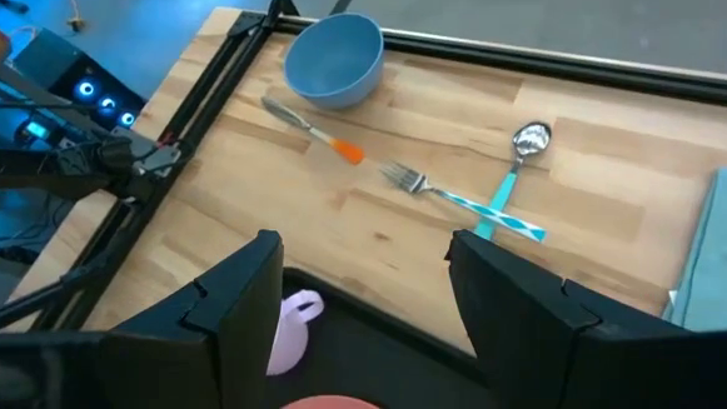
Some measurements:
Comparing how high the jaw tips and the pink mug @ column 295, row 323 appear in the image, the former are higher.
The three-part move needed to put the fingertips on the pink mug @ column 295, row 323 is 55 mm to the left, 234 mm down and 254 mm forward.
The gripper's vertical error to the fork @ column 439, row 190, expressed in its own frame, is 128 mm down.
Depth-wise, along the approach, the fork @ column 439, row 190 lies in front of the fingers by 367 mm.
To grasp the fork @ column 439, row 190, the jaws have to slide right.
